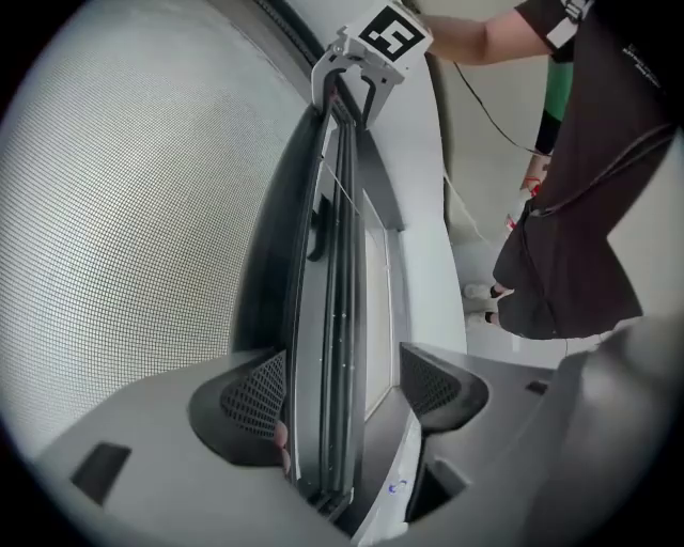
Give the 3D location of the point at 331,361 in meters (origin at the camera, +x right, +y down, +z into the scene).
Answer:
(-0.013, 0.106, 0.175)

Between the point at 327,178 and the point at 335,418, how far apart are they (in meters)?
0.36

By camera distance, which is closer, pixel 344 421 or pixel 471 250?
pixel 344 421

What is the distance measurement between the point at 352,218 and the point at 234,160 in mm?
183

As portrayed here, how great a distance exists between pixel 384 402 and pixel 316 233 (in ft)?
2.11

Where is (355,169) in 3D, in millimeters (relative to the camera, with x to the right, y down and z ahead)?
(26, -214, 300)

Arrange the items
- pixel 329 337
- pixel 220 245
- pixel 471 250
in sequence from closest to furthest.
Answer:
pixel 220 245
pixel 329 337
pixel 471 250

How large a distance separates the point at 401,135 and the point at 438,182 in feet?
1.01

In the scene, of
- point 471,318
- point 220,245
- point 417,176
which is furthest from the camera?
point 471,318

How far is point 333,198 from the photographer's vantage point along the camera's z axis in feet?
0.85

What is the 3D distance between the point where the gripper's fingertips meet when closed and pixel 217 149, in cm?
26.0

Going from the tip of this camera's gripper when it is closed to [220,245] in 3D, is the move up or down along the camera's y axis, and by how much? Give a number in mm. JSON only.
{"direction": "up", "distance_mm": 79}

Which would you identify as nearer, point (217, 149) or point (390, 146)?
point (217, 149)

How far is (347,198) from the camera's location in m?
0.26

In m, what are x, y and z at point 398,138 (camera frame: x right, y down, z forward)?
(0.207, -0.501, 0.482)

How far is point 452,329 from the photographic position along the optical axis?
2.161 ft

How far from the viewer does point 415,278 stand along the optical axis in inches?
32.17

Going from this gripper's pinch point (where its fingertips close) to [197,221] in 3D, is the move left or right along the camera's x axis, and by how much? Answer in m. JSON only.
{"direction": "left", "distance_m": 0.144}

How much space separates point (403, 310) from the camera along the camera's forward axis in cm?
75.6

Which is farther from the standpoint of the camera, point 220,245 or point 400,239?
point 400,239

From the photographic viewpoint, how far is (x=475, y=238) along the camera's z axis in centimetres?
91.7

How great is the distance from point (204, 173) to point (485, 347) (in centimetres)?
135.8

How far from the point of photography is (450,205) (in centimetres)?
73.6

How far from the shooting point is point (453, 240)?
3.366ft

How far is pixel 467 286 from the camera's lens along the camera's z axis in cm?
94.6

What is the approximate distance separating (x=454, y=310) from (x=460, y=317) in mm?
45

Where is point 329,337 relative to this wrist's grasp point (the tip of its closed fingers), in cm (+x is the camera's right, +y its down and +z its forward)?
(-2.3, 2.4, 7.4)
